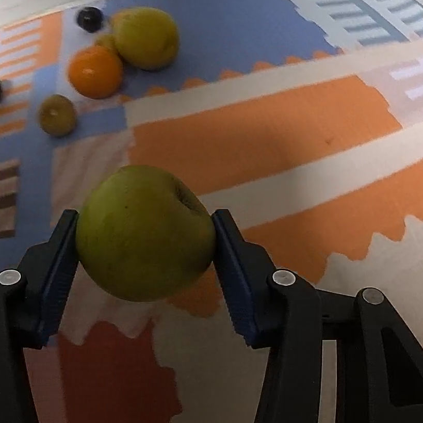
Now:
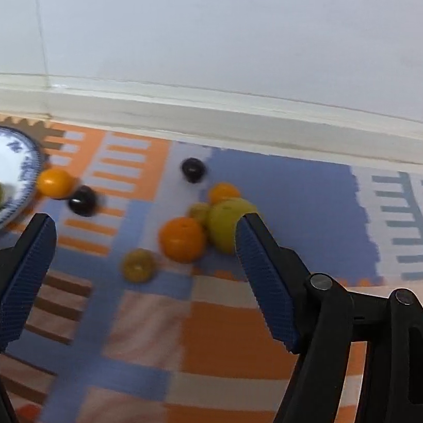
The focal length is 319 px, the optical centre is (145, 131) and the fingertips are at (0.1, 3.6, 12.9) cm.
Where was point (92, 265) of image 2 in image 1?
[12, 143]
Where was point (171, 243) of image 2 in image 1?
[83, 75]
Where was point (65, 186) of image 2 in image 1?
out of view
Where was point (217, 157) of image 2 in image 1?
[113, 3]
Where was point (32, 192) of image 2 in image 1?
out of view
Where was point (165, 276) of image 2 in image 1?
[92, 117]
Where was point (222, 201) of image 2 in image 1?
[123, 19]
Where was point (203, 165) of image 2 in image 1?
[99, 11]
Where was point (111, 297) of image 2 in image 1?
[42, 163]
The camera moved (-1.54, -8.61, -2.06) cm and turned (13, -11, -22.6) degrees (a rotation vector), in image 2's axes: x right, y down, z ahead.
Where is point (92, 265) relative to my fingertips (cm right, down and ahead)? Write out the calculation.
In image 1: (12, 143)
Lens distortion: too large to triangulate
Depth by eye ≈ 25.5 cm
Right of the camera ≈ -4.6 cm
Down from the camera ≈ 11.6 cm
From the fingertips = (right, down, depth) - fingertips = (-4.6, 11.6, 25.5) - (0.1, 3.6, 12.9) = (-4.7, 8.0, 12.6) cm
Is that point where the fingertips would close? no
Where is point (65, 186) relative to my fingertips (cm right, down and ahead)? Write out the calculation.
In image 1: out of view, so can't triangulate
Depth by eye ≈ 31.4 cm
Right of the camera ≈ -8.2 cm
Down from the camera ≈ 5.7 cm
From the fingertips = (right, down, depth) - fingertips = (-8.2, 5.7, 31.4) - (0.1, 3.6, 12.9) = (-8.3, 2.1, 18.5) cm
Is that point where the fingertips would close? no
